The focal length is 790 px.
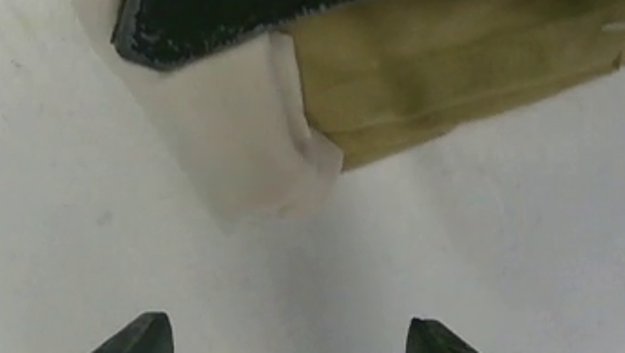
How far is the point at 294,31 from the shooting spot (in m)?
0.192

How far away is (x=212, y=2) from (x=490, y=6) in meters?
0.071

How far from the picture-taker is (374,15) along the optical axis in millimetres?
193

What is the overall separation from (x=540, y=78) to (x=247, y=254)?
9.0 centimetres

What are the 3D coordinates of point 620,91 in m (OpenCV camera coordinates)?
(0.084, -0.023, 0.218)

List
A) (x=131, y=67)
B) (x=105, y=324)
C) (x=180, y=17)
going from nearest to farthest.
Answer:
(x=180, y=17) < (x=131, y=67) < (x=105, y=324)

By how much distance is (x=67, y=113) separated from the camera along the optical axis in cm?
19.6

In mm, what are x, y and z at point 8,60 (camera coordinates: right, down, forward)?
(-73, -28, 190)

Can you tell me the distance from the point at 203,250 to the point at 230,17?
73 millimetres

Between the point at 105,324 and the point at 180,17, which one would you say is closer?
the point at 180,17

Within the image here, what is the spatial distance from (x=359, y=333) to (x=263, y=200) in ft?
0.190

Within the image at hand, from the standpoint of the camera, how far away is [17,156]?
0.198m

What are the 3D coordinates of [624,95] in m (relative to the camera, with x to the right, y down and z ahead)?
(0.085, -0.022, 0.218)

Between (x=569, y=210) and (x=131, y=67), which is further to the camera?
(x=569, y=210)

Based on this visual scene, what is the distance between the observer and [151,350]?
0.403 ft

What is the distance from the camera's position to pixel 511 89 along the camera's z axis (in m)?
0.202

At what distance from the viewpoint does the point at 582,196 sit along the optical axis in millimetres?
227

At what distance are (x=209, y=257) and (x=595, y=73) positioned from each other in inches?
4.47

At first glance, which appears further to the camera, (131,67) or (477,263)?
(477,263)

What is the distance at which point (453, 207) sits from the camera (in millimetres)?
222

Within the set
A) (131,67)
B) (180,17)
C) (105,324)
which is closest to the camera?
(180,17)

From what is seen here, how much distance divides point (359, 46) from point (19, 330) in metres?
0.121

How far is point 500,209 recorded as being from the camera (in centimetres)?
22.5
